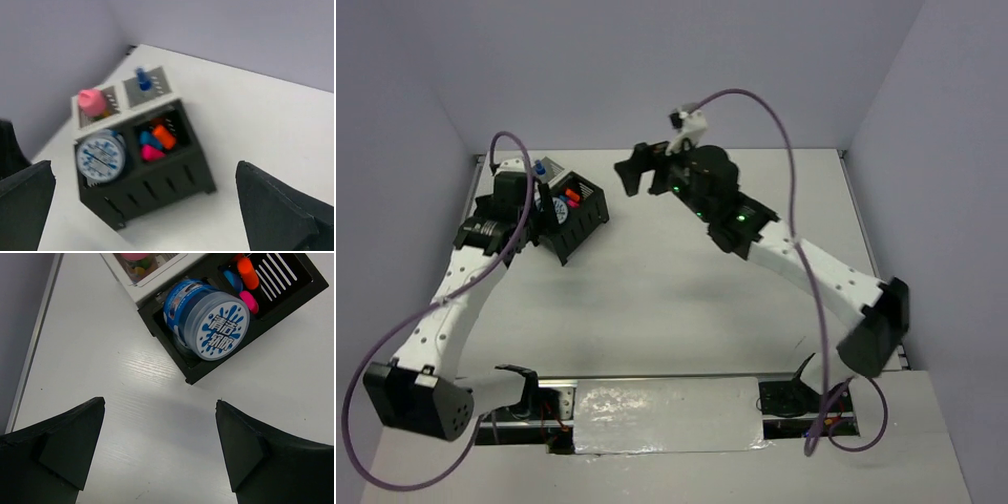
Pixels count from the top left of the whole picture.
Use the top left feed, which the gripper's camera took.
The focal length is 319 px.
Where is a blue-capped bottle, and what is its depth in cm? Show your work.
Pixel: (145, 80)
Edges: (139, 67), (148, 90)
Size in the image = sqrt((148 - 139)^2 + (90 - 67)^2) = 25 px
Actual size ≈ 4.3 cm
Depth = focal length * actual size / size in the image = 319 * 4.3 / 25 = 54.9 cm
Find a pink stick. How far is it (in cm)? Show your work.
Pixel: (91, 101)
Edges: (90, 90), (93, 116)
Size in the image = sqrt((93 - 90)^2 + (116 - 90)^2) = 26 px
Actual size ≈ 4.5 cm
Depth = focal length * actual size / size in the image = 319 * 4.5 / 26 = 55.2 cm
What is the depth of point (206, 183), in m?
0.502
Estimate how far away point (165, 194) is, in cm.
49.8
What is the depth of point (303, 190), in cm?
48.9
